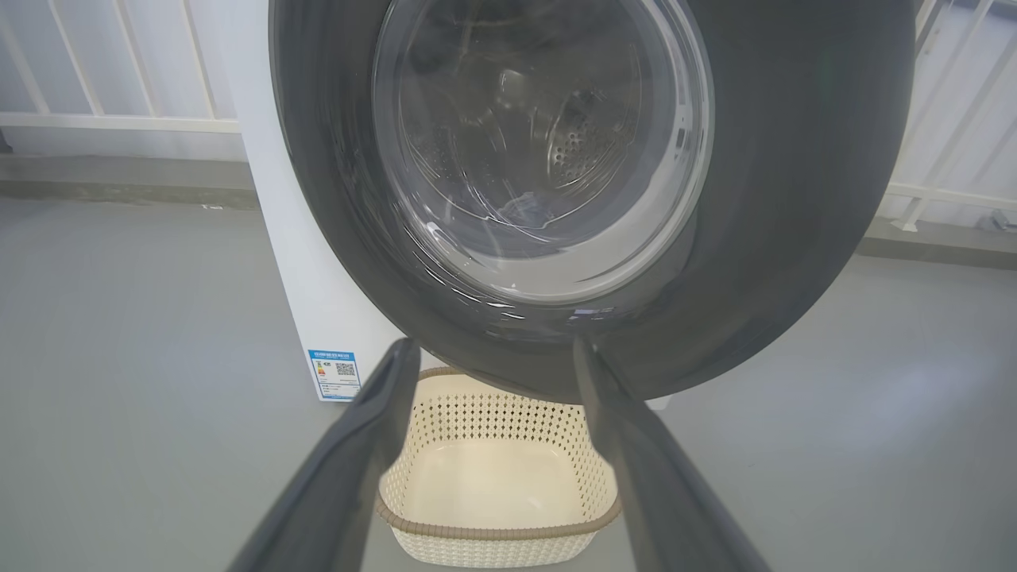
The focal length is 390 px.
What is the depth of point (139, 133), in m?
1.02
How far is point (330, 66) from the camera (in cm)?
33.0
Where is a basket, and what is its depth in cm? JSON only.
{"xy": [496, 487], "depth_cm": 53.2}
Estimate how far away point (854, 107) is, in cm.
19.4
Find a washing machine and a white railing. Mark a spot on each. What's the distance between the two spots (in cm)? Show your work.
Washing machine: at (570, 177), depth ≈ 44.3 cm
White railing: at (153, 121), depth ≈ 98.4 cm
Offset in the image plane ≈ 107.1 cm
Depth offset = 98.4 − 44.3 = 54.1 cm
Distance = √(offset in the image plane² + depth offset²) = √(107.1² + 54.1²) = 120.0 cm
